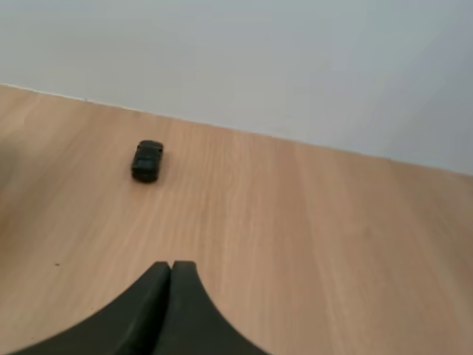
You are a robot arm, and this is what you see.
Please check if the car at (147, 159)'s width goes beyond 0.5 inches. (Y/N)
Y.

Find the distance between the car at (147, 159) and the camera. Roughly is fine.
14 inches.

